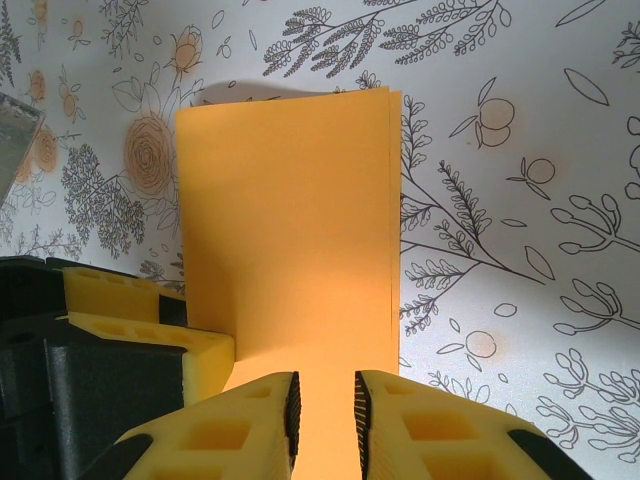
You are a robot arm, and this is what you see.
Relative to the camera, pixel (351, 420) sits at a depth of 5.8in.
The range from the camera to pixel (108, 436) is 4.4in.
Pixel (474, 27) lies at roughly 4.4in from the camera.
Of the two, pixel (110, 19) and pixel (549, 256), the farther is pixel (110, 19).
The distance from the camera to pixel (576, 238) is 4.1in.
